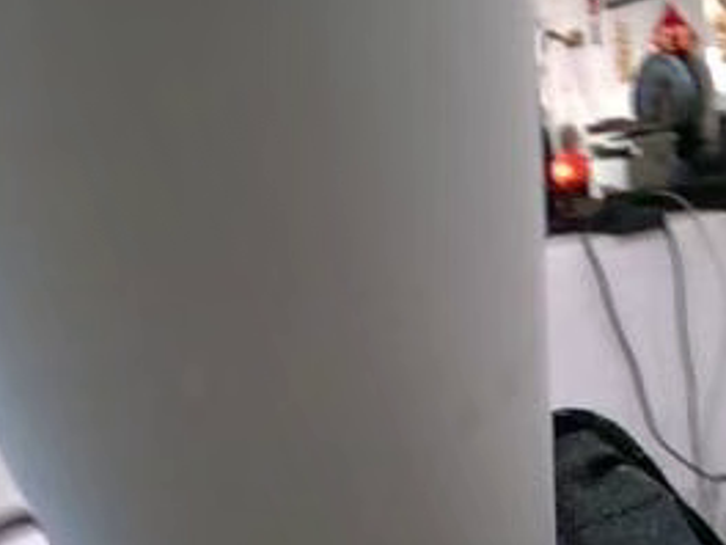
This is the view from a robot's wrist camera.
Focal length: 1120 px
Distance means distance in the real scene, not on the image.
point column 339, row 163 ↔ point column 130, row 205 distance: 0.01 metres
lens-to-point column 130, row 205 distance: 0.05 metres
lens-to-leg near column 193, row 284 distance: 0.05 metres
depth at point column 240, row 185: 0.05 metres
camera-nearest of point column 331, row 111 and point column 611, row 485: Point column 331, row 111
